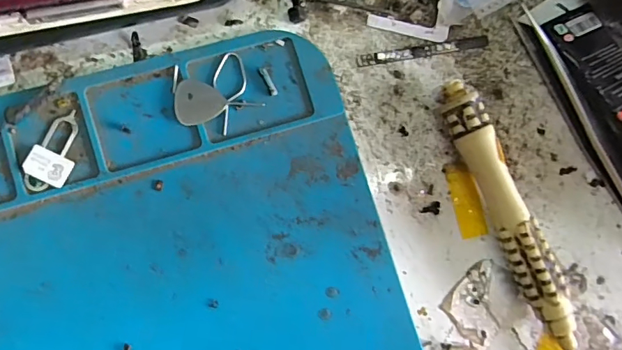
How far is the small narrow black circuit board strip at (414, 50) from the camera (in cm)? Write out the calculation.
Endpoints: (355, 61), (488, 40)
True size ≈ 4.6 cm
Size in the image = sqrt((488 - 355)^2 + (61 - 40)^2) = 135 px
Focal length ≈ 470 px
Distance = focal length * true size / size in the image = 470 * 4.6 / 135 = 16.0 cm
